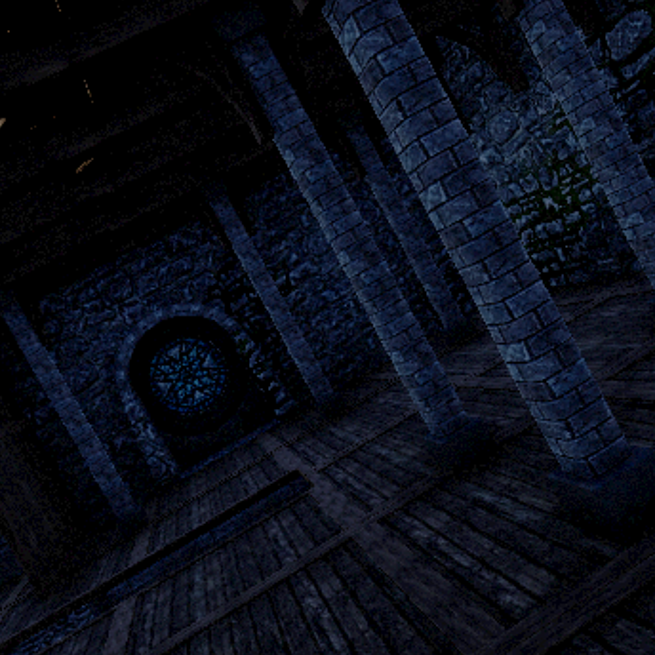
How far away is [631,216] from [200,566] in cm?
684

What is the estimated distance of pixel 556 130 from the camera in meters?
11.7

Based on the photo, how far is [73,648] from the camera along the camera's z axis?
723 centimetres

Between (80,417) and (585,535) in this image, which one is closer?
(585,535)

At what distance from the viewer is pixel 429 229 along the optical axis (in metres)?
16.4

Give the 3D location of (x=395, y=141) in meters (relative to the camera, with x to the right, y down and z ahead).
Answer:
(0.45, -1.30, 4.40)

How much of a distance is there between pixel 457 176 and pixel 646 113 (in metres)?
7.14

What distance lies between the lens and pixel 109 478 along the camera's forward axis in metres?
11.6

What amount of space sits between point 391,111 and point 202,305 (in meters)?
11.2

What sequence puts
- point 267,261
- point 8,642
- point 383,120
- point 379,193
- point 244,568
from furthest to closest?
point 267,261 → point 379,193 → point 8,642 → point 244,568 → point 383,120

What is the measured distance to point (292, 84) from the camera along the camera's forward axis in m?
6.64

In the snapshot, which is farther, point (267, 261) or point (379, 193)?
point (267, 261)

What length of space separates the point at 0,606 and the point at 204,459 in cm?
568

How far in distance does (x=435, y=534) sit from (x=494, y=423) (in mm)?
2384

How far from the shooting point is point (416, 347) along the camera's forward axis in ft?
21.9

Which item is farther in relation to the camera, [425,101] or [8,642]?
[8,642]

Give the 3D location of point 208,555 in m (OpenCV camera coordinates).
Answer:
(-1.65, 3.12, 8.10)

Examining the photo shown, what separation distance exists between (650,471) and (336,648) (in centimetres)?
257

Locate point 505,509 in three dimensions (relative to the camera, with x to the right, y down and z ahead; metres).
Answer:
(1.52, 1.58, 5.36)

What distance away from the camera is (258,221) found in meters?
15.4

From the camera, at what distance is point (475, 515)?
5.53m

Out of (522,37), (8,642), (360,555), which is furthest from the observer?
(522,37)

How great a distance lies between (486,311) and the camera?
445 cm
